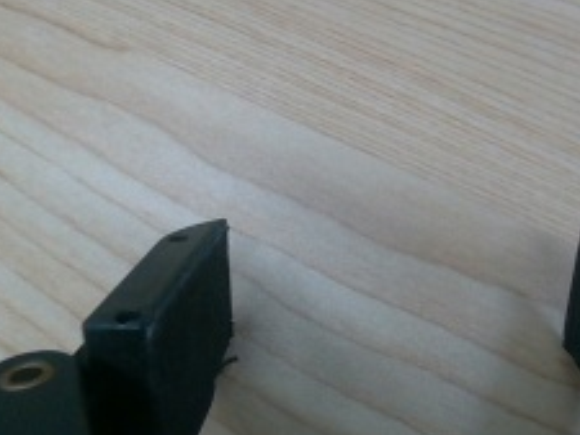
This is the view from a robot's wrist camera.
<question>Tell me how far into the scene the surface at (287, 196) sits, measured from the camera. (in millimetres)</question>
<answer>~121 millimetres</answer>
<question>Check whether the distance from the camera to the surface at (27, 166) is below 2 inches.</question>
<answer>nope</answer>
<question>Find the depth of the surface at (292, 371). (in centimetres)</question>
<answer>~10.2 centimetres</answer>
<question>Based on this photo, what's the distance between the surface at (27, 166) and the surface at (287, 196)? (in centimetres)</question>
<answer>~5.8 centimetres</answer>
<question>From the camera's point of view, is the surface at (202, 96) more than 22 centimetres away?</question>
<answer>nope</answer>
